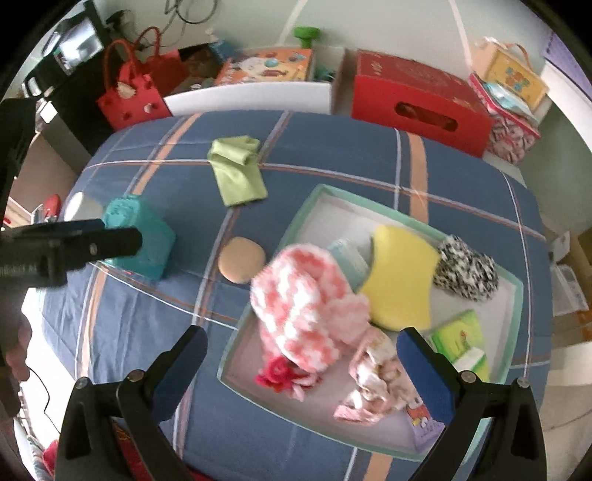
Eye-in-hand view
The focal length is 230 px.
Does point 458,154 fall at a range of less than 70 cm from the camera?
=> yep
Does point 364,439 fall at a range of less than 13 cm from the camera?
=> nope
Does point 261,413 fall at a range of less than 10 cm from the camera?
=> nope
Does point 269,175 fall at a range of less than 40 cm from the camera?
=> yep
